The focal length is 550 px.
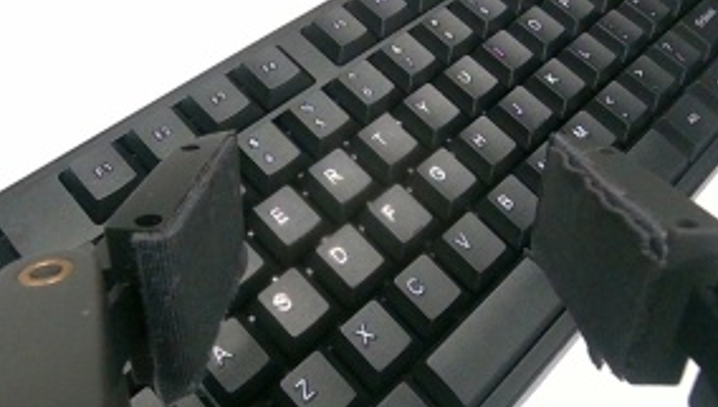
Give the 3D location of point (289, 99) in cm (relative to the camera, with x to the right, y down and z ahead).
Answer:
(-2.1, -3.1, 16.7)

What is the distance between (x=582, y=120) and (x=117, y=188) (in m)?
0.137

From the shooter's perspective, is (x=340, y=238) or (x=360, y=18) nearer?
(x=340, y=238)

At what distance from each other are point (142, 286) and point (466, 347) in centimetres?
8.5

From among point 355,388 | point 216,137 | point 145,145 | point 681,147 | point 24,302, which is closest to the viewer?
point 24,302

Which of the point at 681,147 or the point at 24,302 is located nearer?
the point at 24,302

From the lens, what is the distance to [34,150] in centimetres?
16.7

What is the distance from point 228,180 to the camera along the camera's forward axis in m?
0.103

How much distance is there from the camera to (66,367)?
0.059 meters

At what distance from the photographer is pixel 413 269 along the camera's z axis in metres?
0.141

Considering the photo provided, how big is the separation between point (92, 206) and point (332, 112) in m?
0.069

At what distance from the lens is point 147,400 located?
0.387 ft

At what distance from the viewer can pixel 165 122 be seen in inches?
5.98

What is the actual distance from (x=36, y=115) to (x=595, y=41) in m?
0.185

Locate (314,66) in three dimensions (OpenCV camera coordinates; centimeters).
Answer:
(-1.4, -4.2, 17.3)

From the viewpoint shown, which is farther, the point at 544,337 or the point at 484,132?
the point at 484,132

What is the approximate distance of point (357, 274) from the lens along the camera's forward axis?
138mm

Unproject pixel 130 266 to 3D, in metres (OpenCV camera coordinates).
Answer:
(-0.032, 0.009, 0.076)

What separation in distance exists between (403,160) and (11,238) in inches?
4.06

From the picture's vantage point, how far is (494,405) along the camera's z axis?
0.435ft

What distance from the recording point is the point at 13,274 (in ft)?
0.241

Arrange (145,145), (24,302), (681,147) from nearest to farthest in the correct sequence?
(24,302), (145,145), (681,147)

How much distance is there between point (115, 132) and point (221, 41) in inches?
2.49
